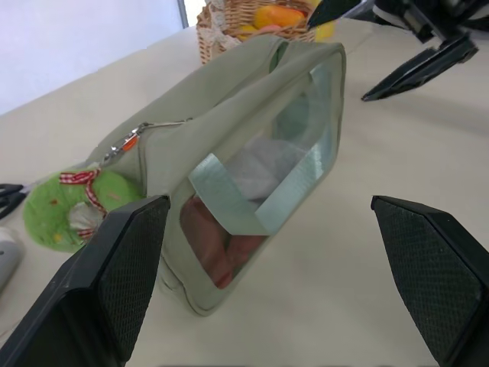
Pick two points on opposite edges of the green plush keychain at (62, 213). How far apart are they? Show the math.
True size ≈ 6.3 cm
Endpoints: (32, 238), (113, 173)
Apparent size = √((113 - 32)² + (238 - 173)²) = 104 px
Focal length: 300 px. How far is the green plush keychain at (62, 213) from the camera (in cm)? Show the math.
Depth = focal length × true size / apparent size = 300 × 6.3 / 104 = 18.2 cm
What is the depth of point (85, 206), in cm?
17.5
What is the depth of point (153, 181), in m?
0.172
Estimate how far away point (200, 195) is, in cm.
18.5
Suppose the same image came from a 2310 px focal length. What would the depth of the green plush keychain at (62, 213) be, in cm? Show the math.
Depth = focal length × true size / apparent size = 2310 × 6.3 / 104 = 139.9 cm
